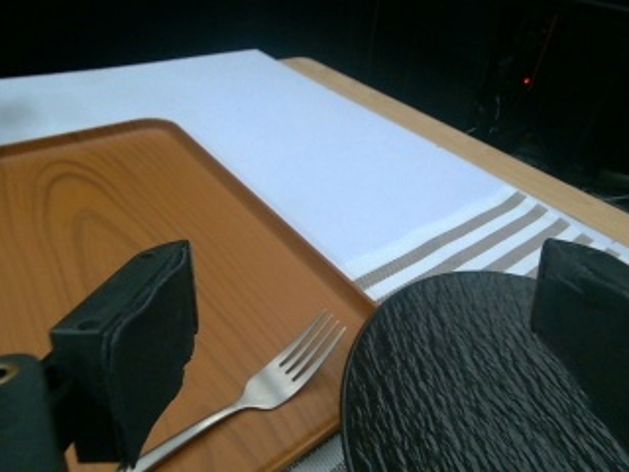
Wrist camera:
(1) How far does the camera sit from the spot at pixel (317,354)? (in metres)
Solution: Roughly 0.251 m
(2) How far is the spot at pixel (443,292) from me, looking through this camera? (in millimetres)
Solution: Roughly 264 mm
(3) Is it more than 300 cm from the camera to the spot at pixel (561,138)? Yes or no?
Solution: No
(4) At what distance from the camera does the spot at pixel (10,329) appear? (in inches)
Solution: Roughly 9.8 in
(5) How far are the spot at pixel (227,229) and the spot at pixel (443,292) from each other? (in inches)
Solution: Roughly 6.7 in
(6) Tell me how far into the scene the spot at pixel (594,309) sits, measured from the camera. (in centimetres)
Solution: Roughly 7.8 cm
